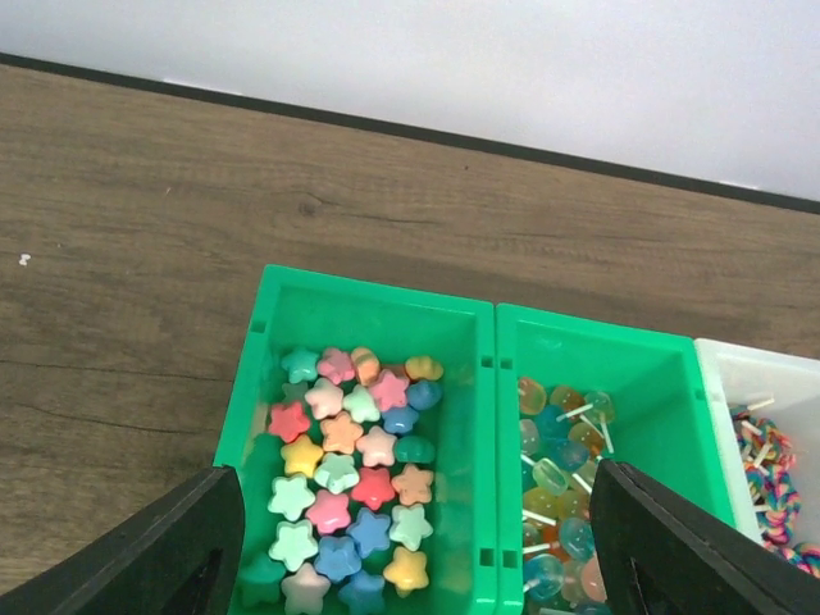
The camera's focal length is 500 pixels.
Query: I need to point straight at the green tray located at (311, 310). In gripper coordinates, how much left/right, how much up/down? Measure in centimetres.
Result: Left: 5.6 centimetres, then down: 4.0 centimetres
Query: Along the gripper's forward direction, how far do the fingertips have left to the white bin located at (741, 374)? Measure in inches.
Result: 7.3 inches
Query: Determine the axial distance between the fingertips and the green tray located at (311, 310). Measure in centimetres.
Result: 17.1 centimetres
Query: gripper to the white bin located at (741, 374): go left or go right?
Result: Right
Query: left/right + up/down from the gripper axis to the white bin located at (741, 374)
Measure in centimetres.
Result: Right: 19.6 centimetres, then down: 8.9 centimetres
